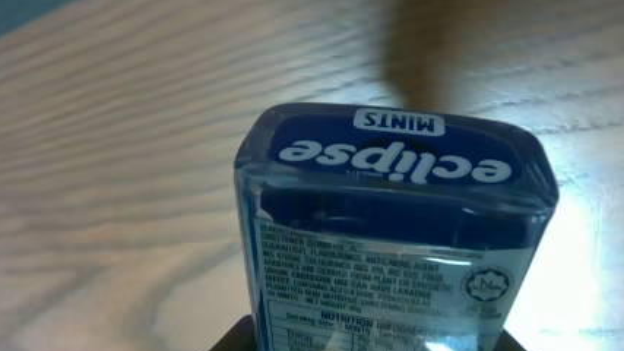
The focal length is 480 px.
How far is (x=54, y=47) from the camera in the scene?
16.8 centimetres

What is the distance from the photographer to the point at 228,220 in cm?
18.1

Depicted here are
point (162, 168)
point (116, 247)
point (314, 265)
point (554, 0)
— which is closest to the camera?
point (314, 265)

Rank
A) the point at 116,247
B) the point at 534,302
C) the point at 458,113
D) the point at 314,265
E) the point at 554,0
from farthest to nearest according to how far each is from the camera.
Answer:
the point at 116,247, the point at 534,302, the point at 458,113, the point at 554,0, the point at 314,265

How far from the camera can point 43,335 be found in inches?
10.04

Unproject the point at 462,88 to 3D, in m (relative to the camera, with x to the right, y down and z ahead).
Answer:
(0.043, -0.025, 0.131)

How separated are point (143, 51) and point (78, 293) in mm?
130

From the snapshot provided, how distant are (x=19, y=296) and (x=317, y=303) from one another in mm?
233

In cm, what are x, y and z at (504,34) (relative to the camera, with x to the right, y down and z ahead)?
(5.1, -3.8, 12.1)

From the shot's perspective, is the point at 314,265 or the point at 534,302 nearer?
the point at 314,265

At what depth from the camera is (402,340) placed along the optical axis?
64 mm

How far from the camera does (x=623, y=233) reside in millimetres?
136

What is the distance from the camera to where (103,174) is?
0.621 ft

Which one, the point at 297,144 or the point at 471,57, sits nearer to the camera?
the point at 297,144

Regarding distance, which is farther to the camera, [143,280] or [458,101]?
[143,280]

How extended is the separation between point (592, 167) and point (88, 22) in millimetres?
162

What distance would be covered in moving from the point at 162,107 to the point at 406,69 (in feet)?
0.28

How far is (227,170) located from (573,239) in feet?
0.39

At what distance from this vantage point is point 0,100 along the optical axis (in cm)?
18.7

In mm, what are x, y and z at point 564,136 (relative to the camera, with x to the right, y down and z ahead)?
(72, -11, 128)

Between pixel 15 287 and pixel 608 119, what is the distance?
0.858 ft

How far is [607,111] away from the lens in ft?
0.40

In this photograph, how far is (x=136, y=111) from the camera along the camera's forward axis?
17.0cm
